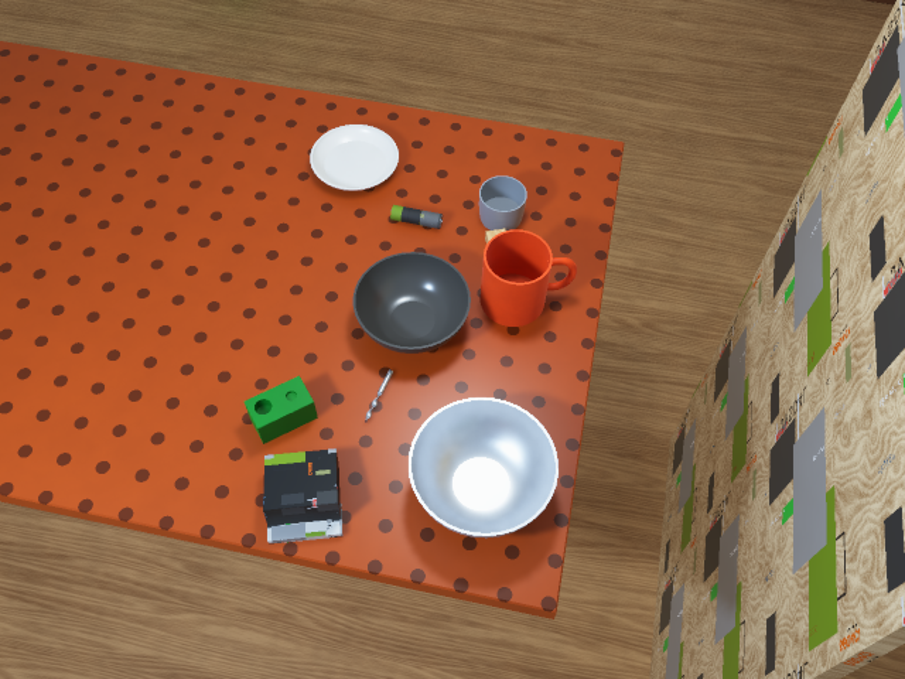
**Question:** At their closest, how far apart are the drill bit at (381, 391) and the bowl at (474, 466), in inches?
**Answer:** 3.4

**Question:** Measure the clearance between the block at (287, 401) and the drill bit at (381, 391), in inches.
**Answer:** 2.2

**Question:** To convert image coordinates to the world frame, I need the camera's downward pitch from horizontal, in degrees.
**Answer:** 58

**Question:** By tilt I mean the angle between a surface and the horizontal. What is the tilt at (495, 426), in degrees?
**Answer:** 53

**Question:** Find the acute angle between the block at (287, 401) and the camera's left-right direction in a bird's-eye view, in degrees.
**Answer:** 30

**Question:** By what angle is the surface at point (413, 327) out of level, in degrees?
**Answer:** 0

